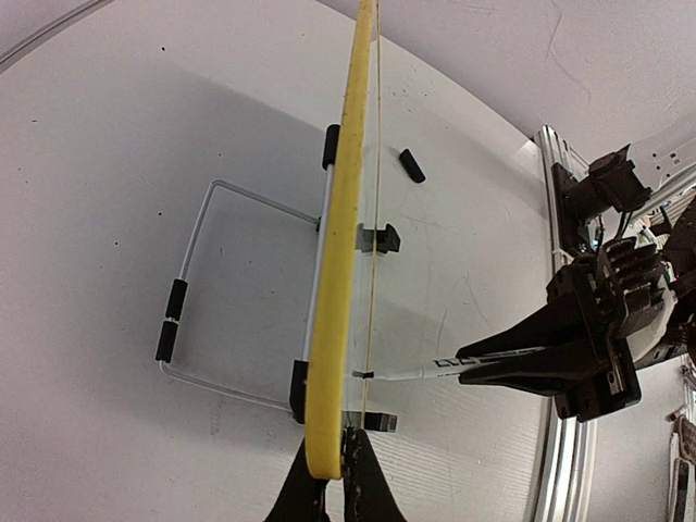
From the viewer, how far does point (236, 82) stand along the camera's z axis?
36.6 centimetres

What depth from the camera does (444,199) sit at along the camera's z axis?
1.351 feet

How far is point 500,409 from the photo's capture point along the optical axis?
31.8 cm

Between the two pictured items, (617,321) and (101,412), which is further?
(101,412)

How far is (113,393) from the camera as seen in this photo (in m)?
0.201

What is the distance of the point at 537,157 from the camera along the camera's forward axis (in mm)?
584

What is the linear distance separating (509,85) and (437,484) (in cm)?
63.4

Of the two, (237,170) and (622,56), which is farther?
(622,56)

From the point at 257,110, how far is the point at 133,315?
23.8 cm

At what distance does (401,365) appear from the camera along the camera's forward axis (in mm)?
297

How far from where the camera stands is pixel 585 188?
0.473 m

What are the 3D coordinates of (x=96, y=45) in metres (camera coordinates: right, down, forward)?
(-0.278, -0.240, 0.315)

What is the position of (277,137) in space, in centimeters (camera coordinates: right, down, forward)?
(-6.0, -11.6, 35.2)

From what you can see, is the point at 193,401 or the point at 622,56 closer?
the point at 193,401

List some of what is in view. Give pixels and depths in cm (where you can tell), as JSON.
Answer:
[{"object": "small black cap", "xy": [410, 164], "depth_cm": 40.5}, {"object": "wire stand", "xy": [213, 286]}, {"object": "marker", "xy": [430, 371]}]

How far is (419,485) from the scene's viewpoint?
0.835 feet

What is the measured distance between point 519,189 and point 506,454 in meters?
0.368

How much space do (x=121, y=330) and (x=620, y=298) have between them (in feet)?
0.946
